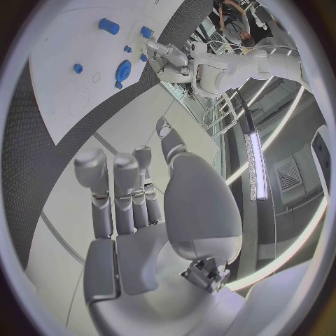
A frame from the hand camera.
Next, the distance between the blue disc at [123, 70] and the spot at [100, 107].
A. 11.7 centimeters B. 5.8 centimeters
A.
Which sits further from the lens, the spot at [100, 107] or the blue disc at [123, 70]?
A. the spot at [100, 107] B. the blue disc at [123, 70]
A.
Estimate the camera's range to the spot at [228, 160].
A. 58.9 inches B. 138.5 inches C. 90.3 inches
C.
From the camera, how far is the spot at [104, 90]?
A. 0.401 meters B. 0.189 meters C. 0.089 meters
B.
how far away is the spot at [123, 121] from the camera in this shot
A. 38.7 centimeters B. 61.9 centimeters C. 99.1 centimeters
C.
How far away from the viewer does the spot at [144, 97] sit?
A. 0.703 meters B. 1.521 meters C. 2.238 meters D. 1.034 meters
D.
